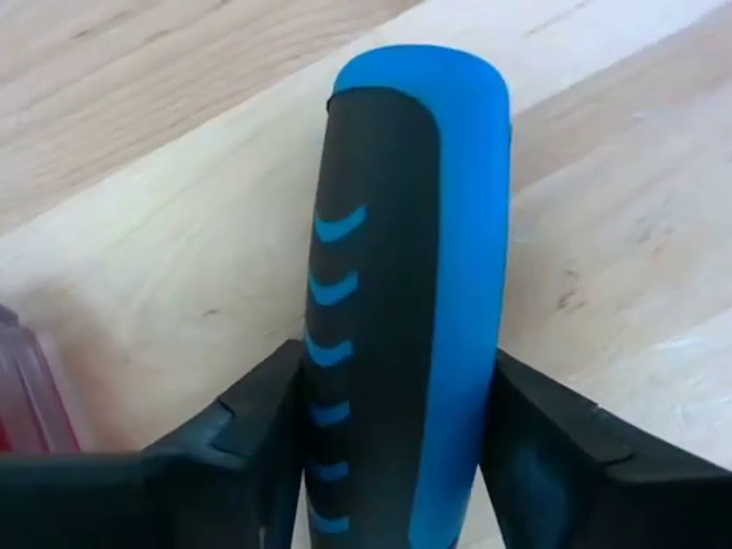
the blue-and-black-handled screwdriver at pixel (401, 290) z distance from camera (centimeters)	7.9
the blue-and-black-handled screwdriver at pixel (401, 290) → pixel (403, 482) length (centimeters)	3.3
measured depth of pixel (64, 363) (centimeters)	10.4
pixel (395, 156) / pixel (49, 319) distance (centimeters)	8.3
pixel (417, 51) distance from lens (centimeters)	8.0
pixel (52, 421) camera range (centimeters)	9.8
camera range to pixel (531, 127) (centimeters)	10.6
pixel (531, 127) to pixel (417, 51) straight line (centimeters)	3.7
